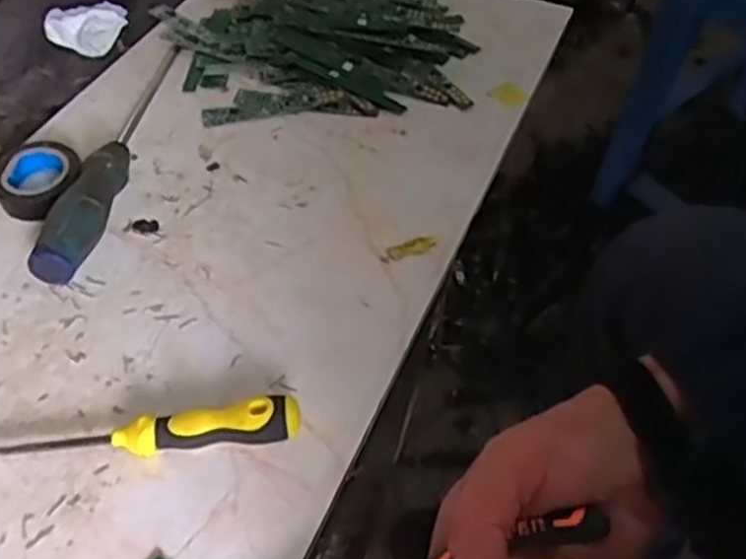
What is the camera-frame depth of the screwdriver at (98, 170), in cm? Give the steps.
Edge pixels: (171, 46), (51, 284)
Physical span across the view ≈ 17.5 cm
Span in the image = sqrt((171 - 51)^2 + (284 - 46)^2) = 267 px
Focal length ≈ 780 px
Depth = focal length * physical span / span in the image = 780 * 17.5 / 267 = 51.1 cm
